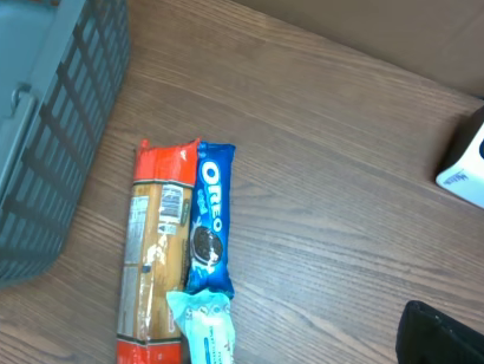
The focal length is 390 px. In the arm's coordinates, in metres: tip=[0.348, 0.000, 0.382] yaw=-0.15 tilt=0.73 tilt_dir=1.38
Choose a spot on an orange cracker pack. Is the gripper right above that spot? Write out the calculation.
Orange cracker pack: pixel (155, 270)
Where the gripper would land: (178, 298)
Offset right in the picture ≈ -0.026 m
Offset up in the picture ≈ 0.030 m
Picture right, in the arm's axes = (cos(yaw), sin(yaw)) = (cos(-0.15), sin(-0.15)) = (0.989, -0.149)
Picture up, in the arm's axes = (-sin(yaw), cos(yaw)) = (0.149, 0.989)
Move = offset right · picture right + offset up · picture up = -0.026 · (0.989, -0.149) + 0.030 · (0.149, 0.989) = (-0.021, 0.034) m
Goal = tip + move = (0.348, 0.000) + (-0.021, 0.034) = (0.327, 0.034) m
Length of the move = √((-0.021)² + 0.034²) = 0.040 m
Lined up (within 0.02 m)? 0.040 ≥ 0.02, so no
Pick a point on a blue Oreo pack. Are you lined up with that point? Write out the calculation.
Blue Oreo pack: pixel (209, 214)
Where the gripper would land: (178, 298)
Offset right in the picture ≈ 0.036 m
Offset up in the picture ≈ 0.097 m
Picture right, in the arm's axes = (cos(yaw), sin(yaw)) = (cos(-0.15), sin(-0.15)) = (0.989, -0.149)
Picture up, in the arm's axes = (-sin(yaw), cos(yaw)) = (0.149, 0.989)
Move = offset right · picture right + offset up · picture up = 0.036 · (0.989, -0.149) + 0.097 · (0.149, 0.989) = (0.050, 0.091) m
Goal = tip + move = (0.348, 0.000) + (0.050, 0.091) = (0.398, 0.091) m
Length of the move = √(0.050² + 0.091²) = 0.104 m
Lined up (within 0.02 m)? 0.104 ≥ 0.02, so no
